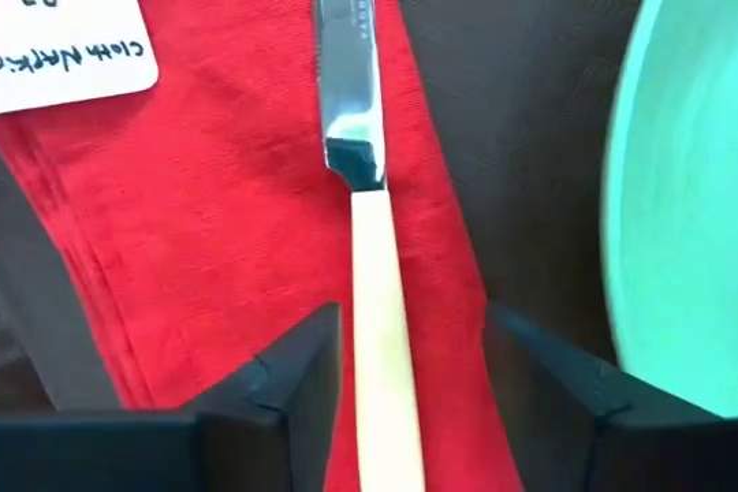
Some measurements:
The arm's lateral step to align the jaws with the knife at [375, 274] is 1 centimetre to the left.
